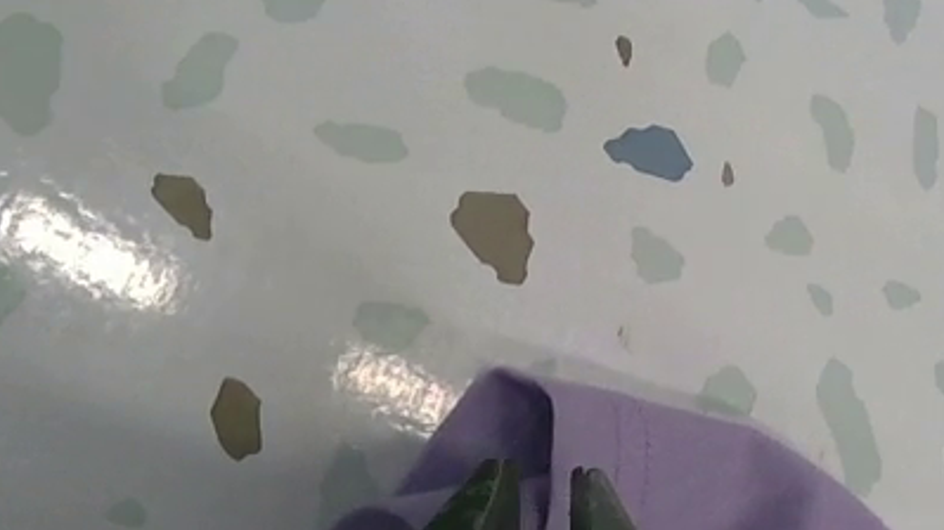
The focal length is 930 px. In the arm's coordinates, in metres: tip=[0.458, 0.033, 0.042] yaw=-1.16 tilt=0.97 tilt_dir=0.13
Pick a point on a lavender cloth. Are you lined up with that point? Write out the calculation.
Lavender cloth: pixel (746, 516)
Going straight down, the gripper lands at: (490, 472)
Gap right in the picture ≈ 0.053 m
Gap up in the picture ≈ -0.010 m
Picture right, in the arm's axes = (cos(yaw), sin(yaw)) = (cos(-1.16), sin(-1.16)) = (0.399, -0.917)
Picture up, in the arm's axes = (-sin(yaw), cos(yaw)) = (0.917, 0.399)
Move = gap right × picture right + gap up × picture up = 0.053 × (0.399, -0.917) + (-0.010) × (0.917, 0.399) = (0.012, -0.053) m
Goal = tip + move = (0.458, 0.033) + (0.012, -0.053) = (0.470, -0.020) m
Distance to move = √(0.012² + (-0.053)²) = 0.054 m
Lined up (within 0.02 m)? 0.054 ≥ 0.02, so no
